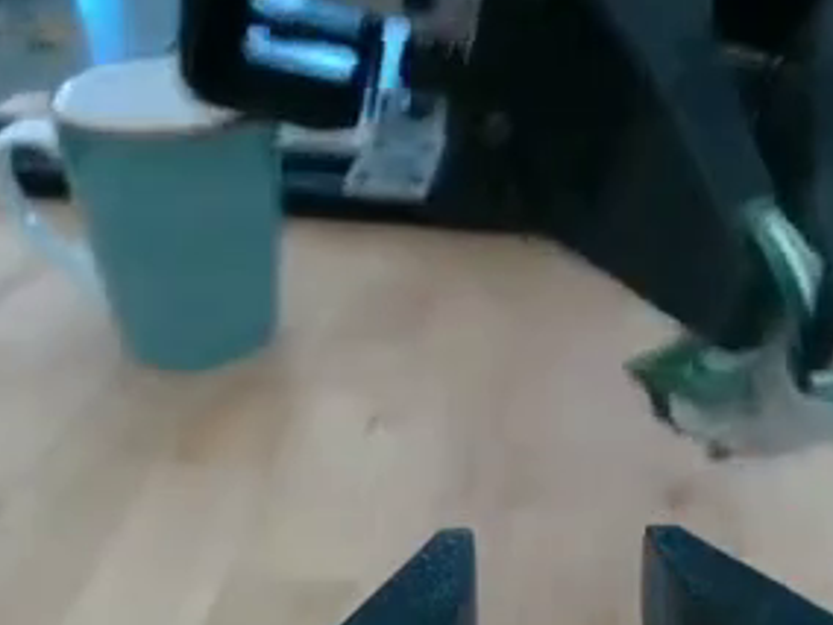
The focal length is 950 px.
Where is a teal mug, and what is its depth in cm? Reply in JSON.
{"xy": [168, 159], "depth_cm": 37.7}
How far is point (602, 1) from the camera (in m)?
0.129
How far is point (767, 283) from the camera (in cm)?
10.4
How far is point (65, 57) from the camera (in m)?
3.660
